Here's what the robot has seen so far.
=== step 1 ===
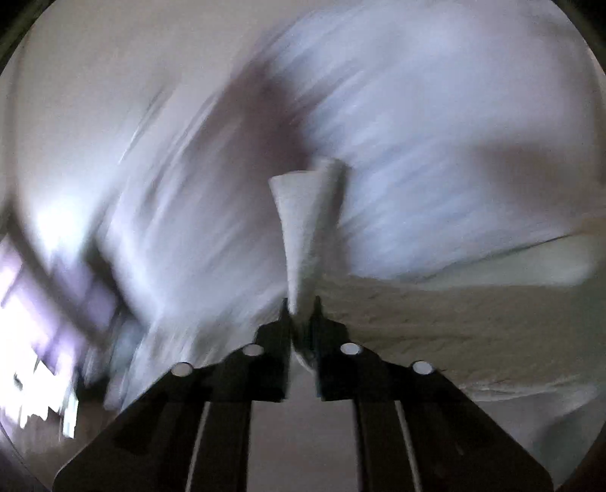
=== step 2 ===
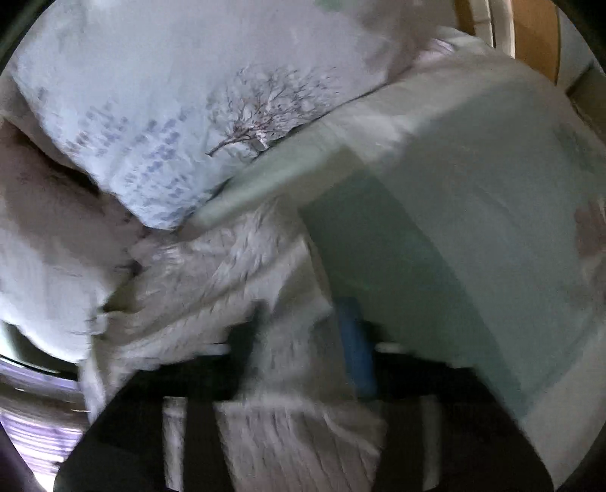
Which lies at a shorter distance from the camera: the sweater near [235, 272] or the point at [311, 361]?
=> The point at [311, 361].
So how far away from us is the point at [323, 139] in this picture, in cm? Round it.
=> 20 cm.
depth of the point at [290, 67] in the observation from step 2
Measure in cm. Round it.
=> 15 cm.
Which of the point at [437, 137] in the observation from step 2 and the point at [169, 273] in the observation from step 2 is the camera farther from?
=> The point at [169, 273] in the observation from step 2.
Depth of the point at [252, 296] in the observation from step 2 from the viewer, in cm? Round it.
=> 18 cm.
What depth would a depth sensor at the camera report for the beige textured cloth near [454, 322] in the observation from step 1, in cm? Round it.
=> 18 cm.
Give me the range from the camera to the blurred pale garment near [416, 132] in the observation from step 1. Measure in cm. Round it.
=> 19 cm.
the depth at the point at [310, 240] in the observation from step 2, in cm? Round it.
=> 17 cm.
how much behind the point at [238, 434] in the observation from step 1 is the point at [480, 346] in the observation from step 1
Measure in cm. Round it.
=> 10 cm.
